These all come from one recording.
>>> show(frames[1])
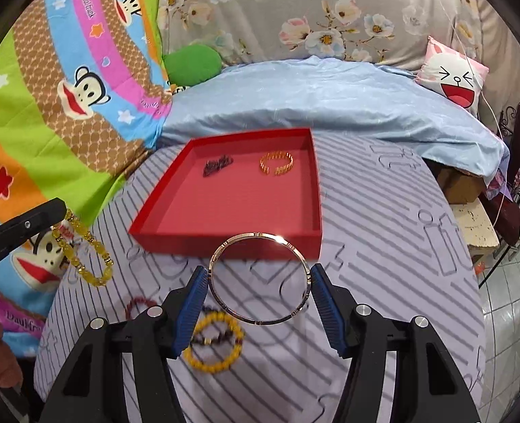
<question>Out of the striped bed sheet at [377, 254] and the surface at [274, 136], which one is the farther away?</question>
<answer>the surface at [274, 136]</answer>
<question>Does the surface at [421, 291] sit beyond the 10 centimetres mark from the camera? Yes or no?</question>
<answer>yes</answer>
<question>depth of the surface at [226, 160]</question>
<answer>roughly 38.0 centimetres</answer>
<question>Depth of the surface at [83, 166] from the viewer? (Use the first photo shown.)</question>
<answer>roughly 38.9 centimetres</answer>
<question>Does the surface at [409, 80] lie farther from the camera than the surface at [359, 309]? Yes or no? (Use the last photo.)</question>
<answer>yes</answer>
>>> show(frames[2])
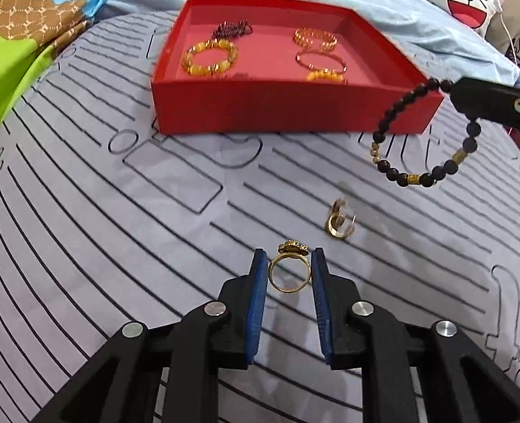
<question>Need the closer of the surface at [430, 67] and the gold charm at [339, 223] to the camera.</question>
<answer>the gold charm at [339, 223]</answer>
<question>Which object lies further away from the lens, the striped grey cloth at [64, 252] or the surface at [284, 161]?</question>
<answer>the surface at [284, 161]</answer>
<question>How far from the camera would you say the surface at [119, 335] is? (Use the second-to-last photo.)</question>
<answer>roughly 5.9 centimetres</answer>
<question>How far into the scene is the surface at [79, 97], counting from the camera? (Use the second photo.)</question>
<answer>roughly 21.1 centimetres</answer>
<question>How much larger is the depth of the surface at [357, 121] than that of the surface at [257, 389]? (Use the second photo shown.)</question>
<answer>roughly 8.6 centimetres</answer>
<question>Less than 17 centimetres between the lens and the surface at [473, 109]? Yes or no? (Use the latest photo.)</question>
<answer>yes</answer>
